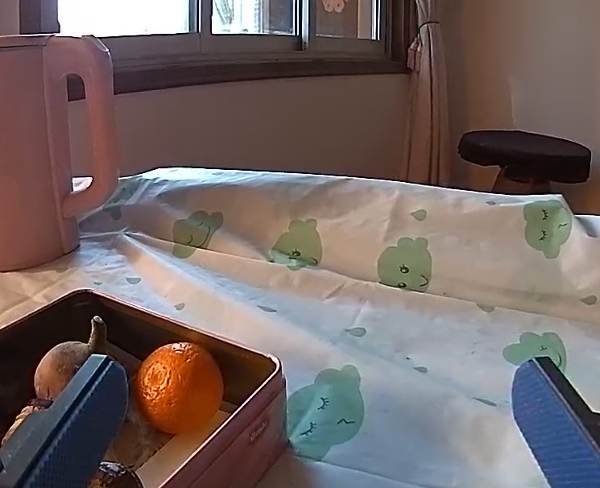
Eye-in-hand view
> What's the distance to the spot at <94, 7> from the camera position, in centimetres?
Roughly 116.2 cm.
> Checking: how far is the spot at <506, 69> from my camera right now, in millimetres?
Roughly 2235 mm.
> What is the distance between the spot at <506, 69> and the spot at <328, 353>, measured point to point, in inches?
Roughly 94.2 in.
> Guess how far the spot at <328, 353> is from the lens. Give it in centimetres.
Roughly 29.2 cm.
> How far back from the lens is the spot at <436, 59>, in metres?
Roughly 2.163 m.
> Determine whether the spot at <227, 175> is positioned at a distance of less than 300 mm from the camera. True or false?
False.
